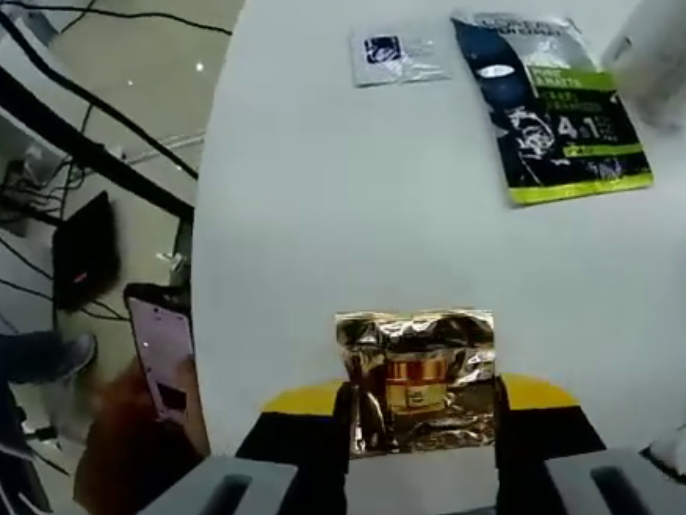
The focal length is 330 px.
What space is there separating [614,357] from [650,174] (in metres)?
0.125

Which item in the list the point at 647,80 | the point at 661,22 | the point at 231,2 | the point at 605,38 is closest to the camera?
the point at 661,22

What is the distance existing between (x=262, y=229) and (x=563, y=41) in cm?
24.9

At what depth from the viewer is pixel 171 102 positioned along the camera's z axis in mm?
1135

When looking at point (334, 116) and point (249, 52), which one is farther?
point (249, 52)

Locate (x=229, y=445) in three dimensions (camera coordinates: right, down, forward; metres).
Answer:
(-0.067, 0.102, 0.154)

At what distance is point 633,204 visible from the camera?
0.466 feet

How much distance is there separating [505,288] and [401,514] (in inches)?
5.27

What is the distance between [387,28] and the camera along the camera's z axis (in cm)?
18.5

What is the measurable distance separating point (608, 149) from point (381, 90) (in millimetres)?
150

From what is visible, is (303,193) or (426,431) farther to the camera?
(303,193)

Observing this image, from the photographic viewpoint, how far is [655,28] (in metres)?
0.096

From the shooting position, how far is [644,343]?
0.128 m

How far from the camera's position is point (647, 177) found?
14.2 centimetres

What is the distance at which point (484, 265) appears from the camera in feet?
0.497

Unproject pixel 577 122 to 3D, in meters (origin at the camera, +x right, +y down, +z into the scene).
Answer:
(0.143, -0.084, 0.155)

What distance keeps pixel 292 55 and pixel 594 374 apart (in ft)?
0.883

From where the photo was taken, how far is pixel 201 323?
167 millimetres

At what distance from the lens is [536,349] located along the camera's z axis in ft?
0.461

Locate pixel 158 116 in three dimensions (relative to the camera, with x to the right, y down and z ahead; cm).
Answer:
(-79.6, -54.2, 113.1)

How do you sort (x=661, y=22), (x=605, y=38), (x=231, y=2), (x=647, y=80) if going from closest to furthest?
(x=661, y=22)
(x=647, y=80)
(x=605, y=38)
(x=231, y=2)
